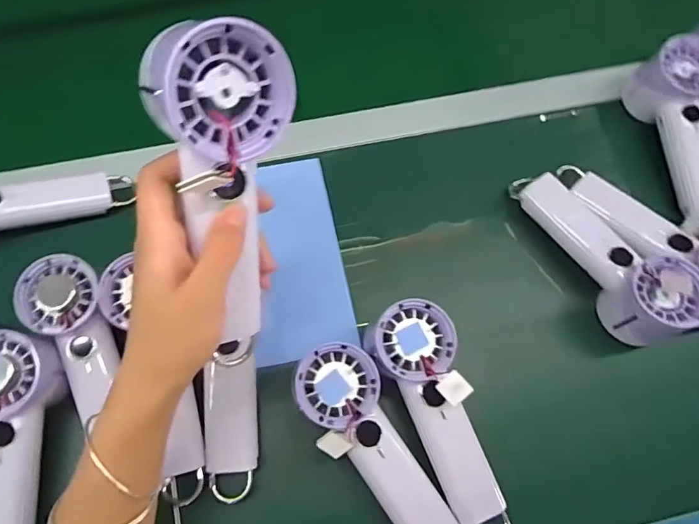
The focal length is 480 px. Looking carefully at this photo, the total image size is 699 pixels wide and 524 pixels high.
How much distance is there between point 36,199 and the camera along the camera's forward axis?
427 mm

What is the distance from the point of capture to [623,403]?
479 millimetres

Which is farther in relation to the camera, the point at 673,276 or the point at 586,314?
the point at 586,314

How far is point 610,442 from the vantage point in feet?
1.565

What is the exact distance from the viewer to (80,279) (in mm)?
378

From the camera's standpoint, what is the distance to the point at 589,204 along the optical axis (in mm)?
469

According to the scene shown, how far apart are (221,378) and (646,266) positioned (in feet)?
1.215

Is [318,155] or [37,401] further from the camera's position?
[318,155]

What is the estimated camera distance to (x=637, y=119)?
1.761 feet

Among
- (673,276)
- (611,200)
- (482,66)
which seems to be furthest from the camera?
(482,66)

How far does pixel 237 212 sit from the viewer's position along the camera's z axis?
0.844 ft

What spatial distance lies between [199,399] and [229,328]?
14.3 cm

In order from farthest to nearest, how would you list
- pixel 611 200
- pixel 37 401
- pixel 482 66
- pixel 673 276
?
pixel 482 66, pixel 611 200, pixel 673 276, pixel 37 401

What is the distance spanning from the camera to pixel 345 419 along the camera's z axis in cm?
35.8

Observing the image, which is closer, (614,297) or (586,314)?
(614,297)

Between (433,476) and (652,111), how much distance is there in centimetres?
42.8

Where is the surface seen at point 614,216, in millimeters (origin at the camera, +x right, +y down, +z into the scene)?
(242, -42, 463)

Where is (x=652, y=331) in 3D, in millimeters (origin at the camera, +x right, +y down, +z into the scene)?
(282, 66, 470)

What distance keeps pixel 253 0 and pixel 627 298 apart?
649mm

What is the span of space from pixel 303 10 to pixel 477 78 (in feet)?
0.929

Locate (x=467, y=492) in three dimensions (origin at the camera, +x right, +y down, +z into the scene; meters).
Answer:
(0.092, 0.181, 0.380)

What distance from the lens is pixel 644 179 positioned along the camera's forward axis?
51.3 centimetres

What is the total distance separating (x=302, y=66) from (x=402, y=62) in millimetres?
156
